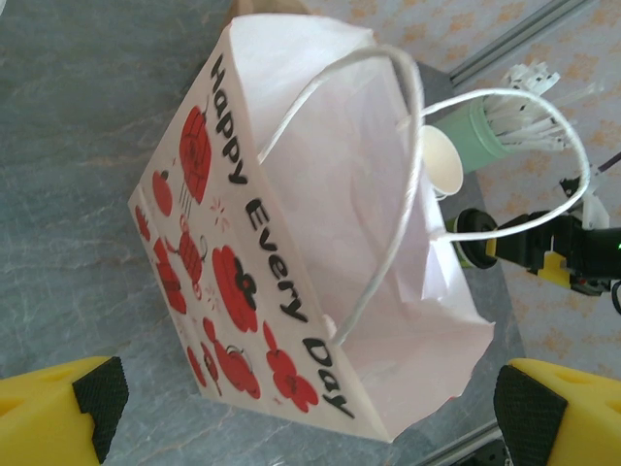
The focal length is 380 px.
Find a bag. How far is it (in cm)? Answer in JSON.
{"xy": [266, 252], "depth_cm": 19.1}
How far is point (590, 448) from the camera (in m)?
0.064
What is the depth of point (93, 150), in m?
0.381
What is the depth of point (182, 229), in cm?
28.1
